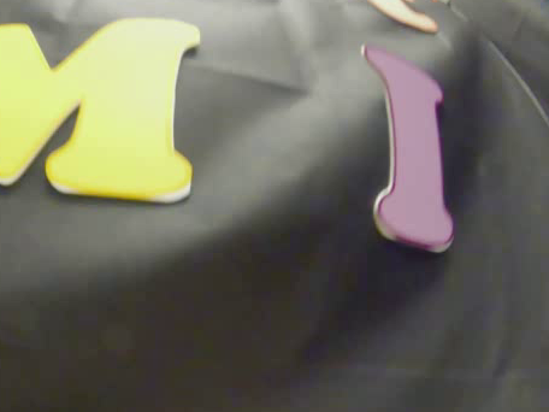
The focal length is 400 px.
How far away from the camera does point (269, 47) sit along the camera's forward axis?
0.59 metres

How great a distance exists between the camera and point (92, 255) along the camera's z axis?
370 millimetres

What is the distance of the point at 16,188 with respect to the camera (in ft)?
1.18

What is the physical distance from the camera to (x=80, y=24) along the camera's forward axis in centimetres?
50.1

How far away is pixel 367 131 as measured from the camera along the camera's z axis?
1.912ft

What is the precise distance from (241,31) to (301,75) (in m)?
0.12

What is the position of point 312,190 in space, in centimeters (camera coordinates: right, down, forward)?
(5.0, -2.3, 49.9)

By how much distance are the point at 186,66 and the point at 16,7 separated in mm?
320

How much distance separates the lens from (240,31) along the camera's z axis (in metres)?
0.59

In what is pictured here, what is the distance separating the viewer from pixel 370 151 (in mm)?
569

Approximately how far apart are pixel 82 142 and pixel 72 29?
0.846 ft

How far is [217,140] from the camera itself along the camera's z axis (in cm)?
48.4

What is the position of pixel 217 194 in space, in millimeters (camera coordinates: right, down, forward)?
(-66, -15, 450)

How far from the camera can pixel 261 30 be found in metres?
0.60

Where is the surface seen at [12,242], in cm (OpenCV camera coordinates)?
(-27.6, 3.6, 34.0)
